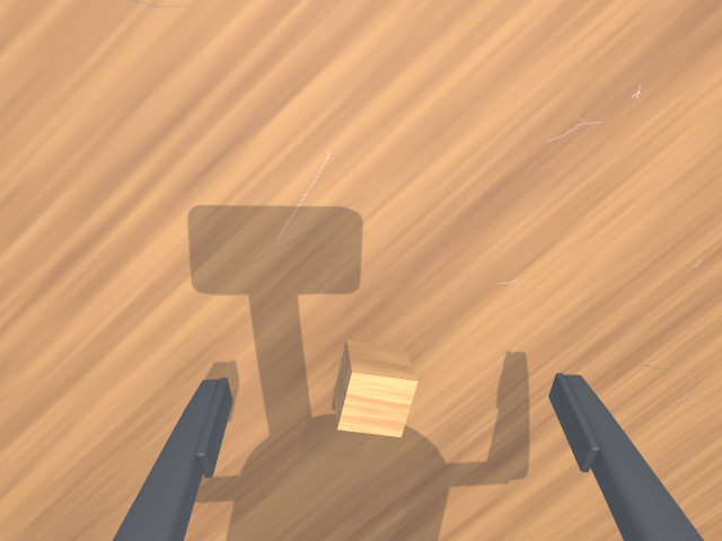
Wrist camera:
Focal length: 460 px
- Which is closest to the camera between the spot at (291,259) and the spot at (590,531)?
- The spot at (291,259).
- which one closer to camera, the spot at (252,2) or the spot at (514,162)?
- The spot at (252,2).
- Estimate how far the spot at (591,224) lies from the cube at (373,389) in the physical scene. Measure in centimeters.
- 9.9 cm.
- What depth would a depth sensor at the camera report for the cube at (373,389) in centimeters?
- 15.5 cm.
